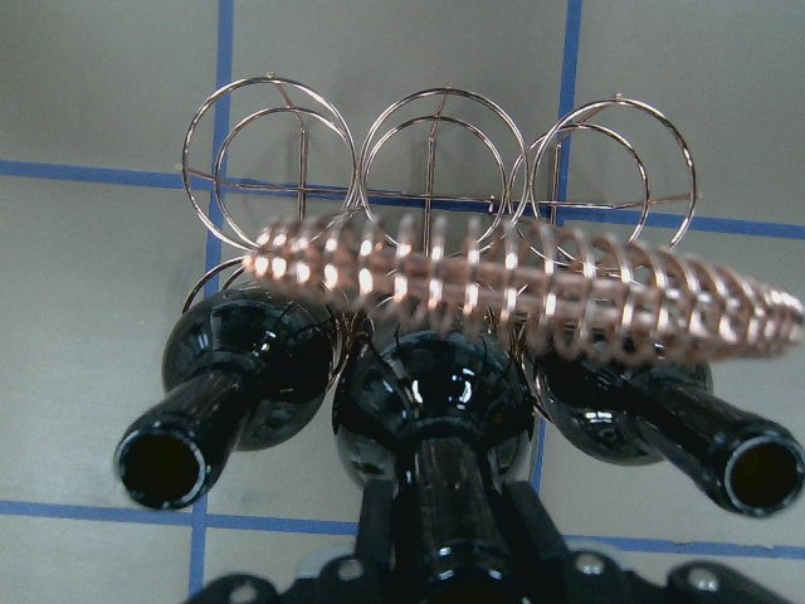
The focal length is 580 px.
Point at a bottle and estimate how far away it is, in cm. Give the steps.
Location: (249, 352)
Endpoints: (162, 372), (293, 434)
Span in pixels = sqrt((293 - 162)^2 + (434 - 372)^2) = 145 px
Actual span: about 6.1 cm
Distance from the camera = focal length * actual span / span in pixels = 580 * 6.1 / 145 = 24.4 cm
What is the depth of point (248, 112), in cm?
39.4
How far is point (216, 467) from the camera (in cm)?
16.5
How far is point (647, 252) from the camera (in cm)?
17.8
